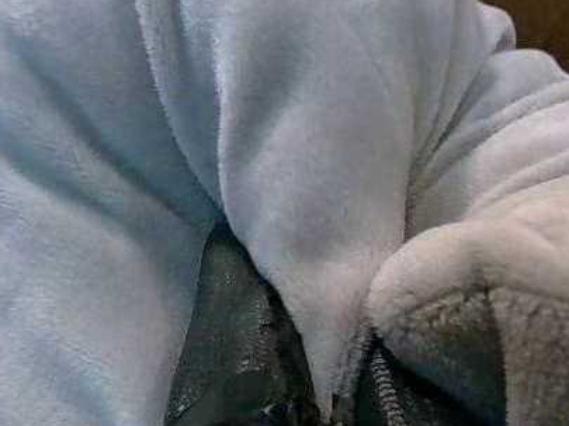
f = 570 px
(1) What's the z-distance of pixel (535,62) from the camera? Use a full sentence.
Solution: The depth of pixel (535,62) is 132 millimeters.
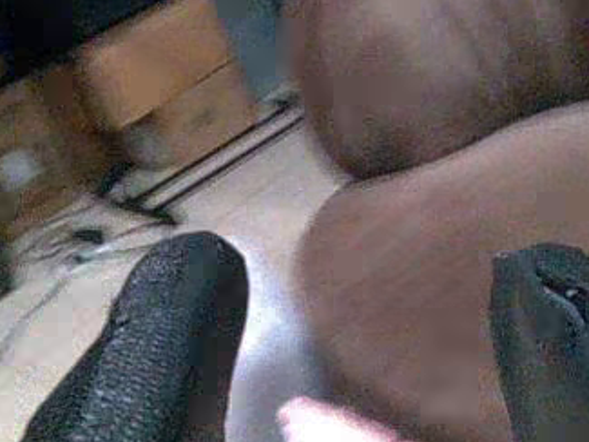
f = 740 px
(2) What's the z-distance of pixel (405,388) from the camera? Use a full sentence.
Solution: The depth of pixel (405,388) is 578 millimeters.
